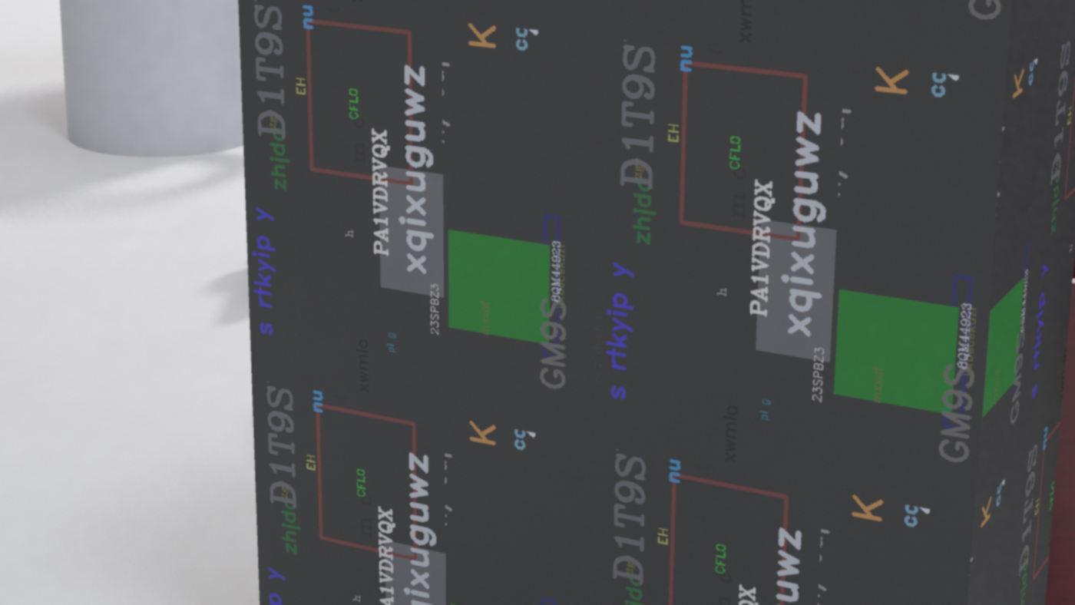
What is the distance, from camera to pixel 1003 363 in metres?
0.41

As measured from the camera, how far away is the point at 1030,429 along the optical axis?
17.18 inches

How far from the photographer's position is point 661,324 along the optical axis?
0.42 meters

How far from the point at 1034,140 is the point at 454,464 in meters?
0.13

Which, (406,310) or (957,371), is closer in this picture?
(957,371)

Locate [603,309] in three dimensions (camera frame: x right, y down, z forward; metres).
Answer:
(0.012, 0.001, 0.429)

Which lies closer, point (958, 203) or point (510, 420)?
point (958, 203)

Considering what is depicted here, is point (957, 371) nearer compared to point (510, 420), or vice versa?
point (957, 371)

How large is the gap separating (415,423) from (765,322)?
0.268 feet

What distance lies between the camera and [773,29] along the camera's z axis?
39.7 centimetres

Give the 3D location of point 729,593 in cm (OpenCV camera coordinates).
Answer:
(3.7, 5.6, 43.4)

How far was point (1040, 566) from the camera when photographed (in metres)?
0.46

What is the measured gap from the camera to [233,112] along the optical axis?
0.93m

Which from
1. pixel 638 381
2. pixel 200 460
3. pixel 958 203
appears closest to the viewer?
pixel 958 203

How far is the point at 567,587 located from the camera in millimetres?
450

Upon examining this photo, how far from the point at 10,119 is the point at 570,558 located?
596 mm

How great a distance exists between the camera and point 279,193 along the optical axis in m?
0.46

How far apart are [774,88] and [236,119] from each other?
1.833 feet

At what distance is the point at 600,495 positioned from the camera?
1.446 feet

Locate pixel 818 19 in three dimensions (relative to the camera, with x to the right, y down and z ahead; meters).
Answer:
(0.049, -0.049, 0.393)

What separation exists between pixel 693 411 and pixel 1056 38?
0.314 feet

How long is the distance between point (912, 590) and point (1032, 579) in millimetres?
53

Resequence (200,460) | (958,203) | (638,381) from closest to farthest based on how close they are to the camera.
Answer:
(958,203) < (638,381) < (200,460)
